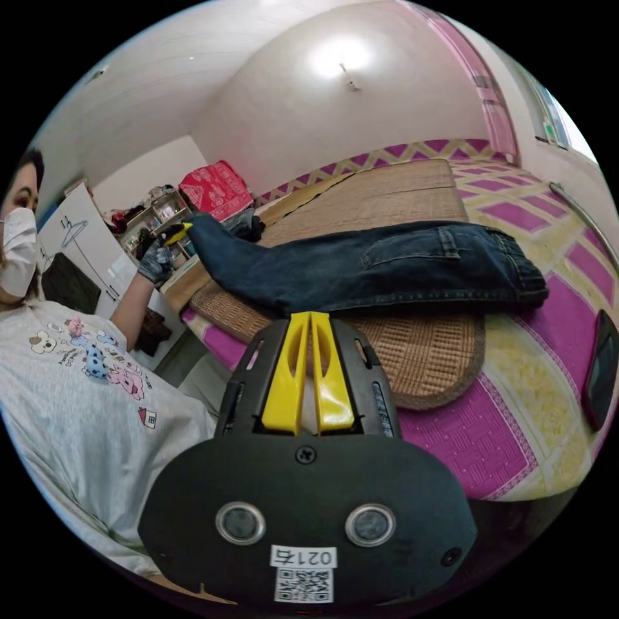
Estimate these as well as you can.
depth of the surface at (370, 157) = 1487 millimetres
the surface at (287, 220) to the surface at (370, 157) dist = 1497 millimetres
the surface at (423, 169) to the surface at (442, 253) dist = 1249 millimetres
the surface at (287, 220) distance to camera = 984 millimetres
